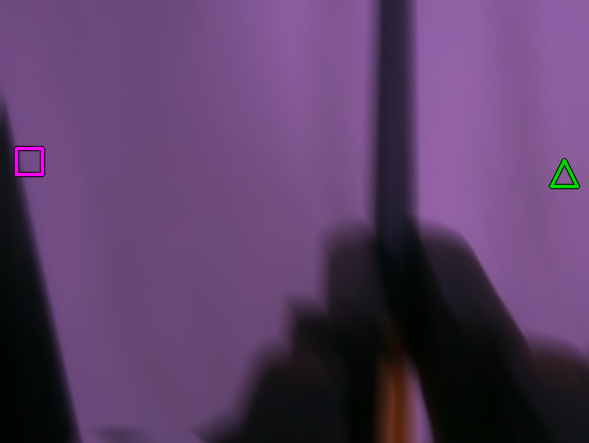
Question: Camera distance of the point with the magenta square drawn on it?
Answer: 0.190m

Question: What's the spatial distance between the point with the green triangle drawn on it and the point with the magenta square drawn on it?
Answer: 0.169m

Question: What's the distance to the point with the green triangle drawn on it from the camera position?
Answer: 0.161m

